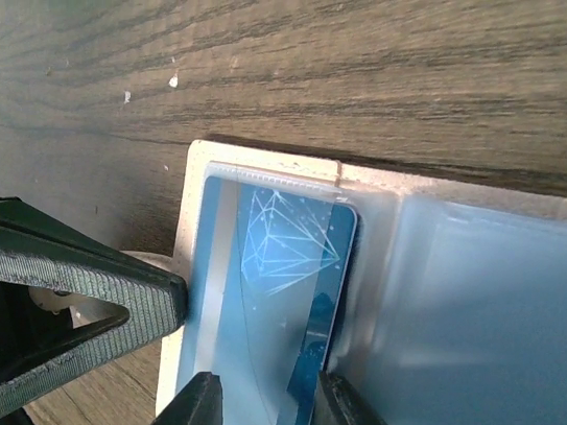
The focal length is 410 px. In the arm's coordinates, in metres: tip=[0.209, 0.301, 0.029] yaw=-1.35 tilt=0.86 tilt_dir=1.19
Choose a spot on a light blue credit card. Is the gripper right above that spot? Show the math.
Light blue credit card: pixel (264, 283)
Spot straight below the gripper: (295, 387)
Gap right in the picture ~ -0.010 m
Gap up in the picture ~ 0.026 m
Picture right, in the arm's axes = (cos(yaw), sin(yaw)) = (cos(-1.35), sin(-1.35)) = (0.219, -0.976)
Picture up, in the arm's axes = (-sin(yaw), cos(yaw)) = (0.976, 0.219)
Move = gap right * picture right + gap up * picture up = -0.010 * (0.219, -0.976) + 0.026 * (0.976, 0.219) = (0.023, 0.015) m
New position = tip + move = (0.209, 0.301) + (0.023, 0.015) = (0.232, 0.316) m
Distance to move = sqrt(0.023**2 + 0.015**2) = 0.027 m
Lined up (within 0.02 m)? 0.027 >= 0.02, so no
